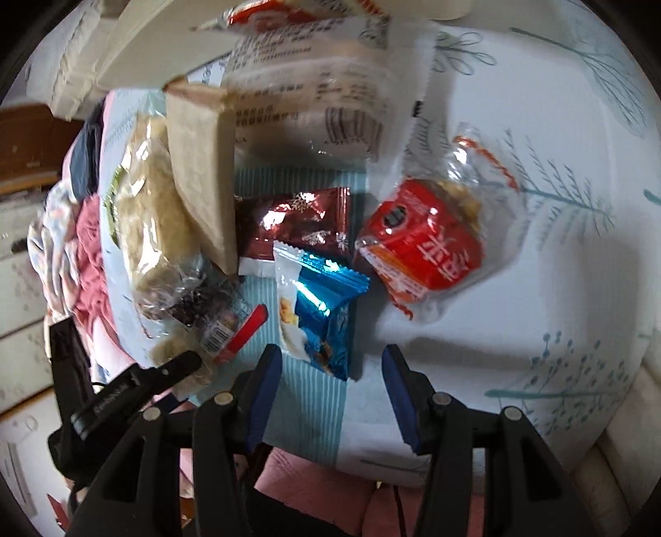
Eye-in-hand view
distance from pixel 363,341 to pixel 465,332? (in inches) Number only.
2.3
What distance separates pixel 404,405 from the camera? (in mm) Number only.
83
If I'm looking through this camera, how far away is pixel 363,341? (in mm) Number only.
142
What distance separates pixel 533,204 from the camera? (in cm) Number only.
8.9
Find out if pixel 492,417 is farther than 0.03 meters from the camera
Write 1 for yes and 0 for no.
1
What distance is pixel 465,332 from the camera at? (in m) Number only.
0.118
